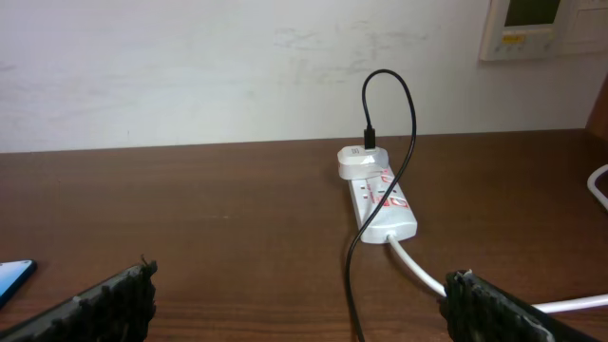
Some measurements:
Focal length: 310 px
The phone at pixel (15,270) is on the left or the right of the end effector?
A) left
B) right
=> A
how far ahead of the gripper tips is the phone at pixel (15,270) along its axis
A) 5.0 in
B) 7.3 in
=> B
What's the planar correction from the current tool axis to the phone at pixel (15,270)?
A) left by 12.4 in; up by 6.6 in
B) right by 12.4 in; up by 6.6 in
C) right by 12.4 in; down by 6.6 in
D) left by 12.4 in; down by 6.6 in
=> D
